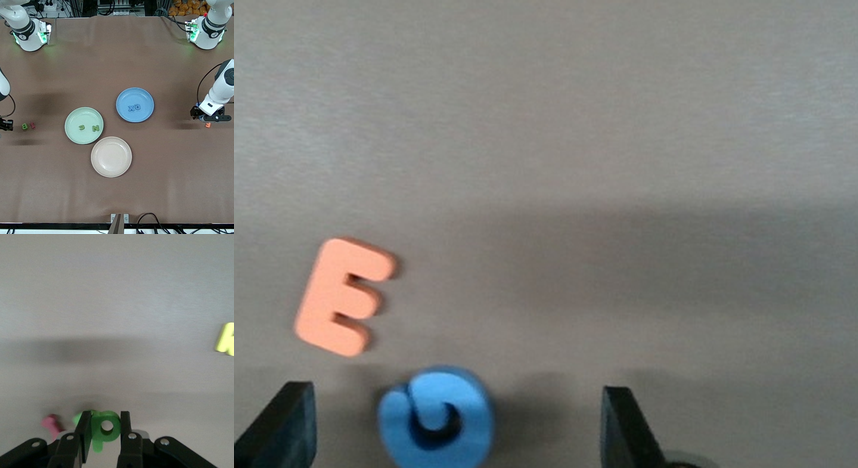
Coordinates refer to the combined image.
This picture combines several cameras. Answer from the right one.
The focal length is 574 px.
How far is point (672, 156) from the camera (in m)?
0.168
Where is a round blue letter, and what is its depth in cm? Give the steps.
Pixel: (437, 425)
Edges: (386, 451), (489, 399)
Apparent span = sqrt((489 - 386)^2 + (451 - 399)^2) = 115 px
Actual span: about 3.3 cm
Distance = focal length * actual span / apparent span = 574 * 3.3 / 115 = 16.5 cm
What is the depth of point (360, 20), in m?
0.169
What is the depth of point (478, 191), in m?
0.170
